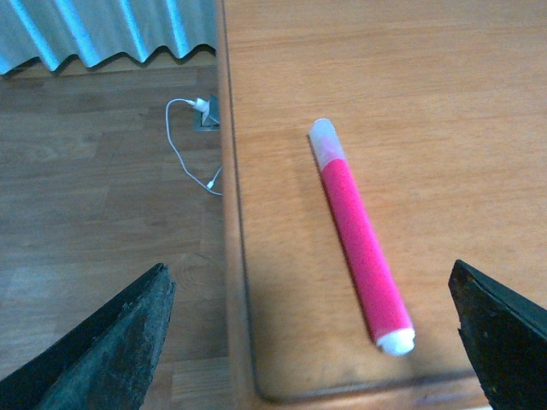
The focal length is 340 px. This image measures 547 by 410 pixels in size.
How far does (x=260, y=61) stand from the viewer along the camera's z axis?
0.963 feet

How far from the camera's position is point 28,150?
3.247 feet

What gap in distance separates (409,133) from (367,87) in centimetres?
6.0

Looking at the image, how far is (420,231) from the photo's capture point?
174 mm

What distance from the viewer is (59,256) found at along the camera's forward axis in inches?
31.08

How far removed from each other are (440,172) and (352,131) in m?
0.06

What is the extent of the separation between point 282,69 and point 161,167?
2.423ft

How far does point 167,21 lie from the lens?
3.795 feet

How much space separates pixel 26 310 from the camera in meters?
0.71

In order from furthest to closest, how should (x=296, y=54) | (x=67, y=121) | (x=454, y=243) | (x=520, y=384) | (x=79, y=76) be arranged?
(x=79, y=76), (x=67, y=121), (x=296, y=54), (x=454, y=243), (x=520, y=384)

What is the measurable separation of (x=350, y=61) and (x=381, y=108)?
0.07 metres

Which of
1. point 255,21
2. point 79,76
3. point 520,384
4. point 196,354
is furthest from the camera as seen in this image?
point 79,76

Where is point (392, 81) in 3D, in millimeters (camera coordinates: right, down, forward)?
(93, -100, 264)

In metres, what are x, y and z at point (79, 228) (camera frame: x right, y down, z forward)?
(-0.480, 0.046, 0.837)

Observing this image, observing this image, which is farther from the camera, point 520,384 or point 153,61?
point 153,61

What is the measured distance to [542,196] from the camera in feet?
0.62

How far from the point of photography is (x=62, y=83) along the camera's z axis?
118.7 centimetres

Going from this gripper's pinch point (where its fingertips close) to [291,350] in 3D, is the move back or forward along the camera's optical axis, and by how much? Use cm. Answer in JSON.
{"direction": "forward", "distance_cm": 4.0}

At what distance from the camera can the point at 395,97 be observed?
249mm

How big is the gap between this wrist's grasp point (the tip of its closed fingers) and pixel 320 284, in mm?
62

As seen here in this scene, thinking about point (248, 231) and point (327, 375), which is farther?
point (248, 231)

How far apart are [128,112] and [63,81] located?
33.1 cm

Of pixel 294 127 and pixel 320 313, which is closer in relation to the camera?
pixel 320 313

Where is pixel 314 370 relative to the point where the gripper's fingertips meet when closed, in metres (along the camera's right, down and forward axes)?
(0.008, 0.043, 0.035)

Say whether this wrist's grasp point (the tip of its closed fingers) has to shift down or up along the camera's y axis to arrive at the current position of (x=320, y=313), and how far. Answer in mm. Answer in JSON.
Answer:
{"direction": "down", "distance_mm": 25}

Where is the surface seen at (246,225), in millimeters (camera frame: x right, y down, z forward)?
(-14, 9, 183)

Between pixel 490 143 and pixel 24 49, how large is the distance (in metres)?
1.47
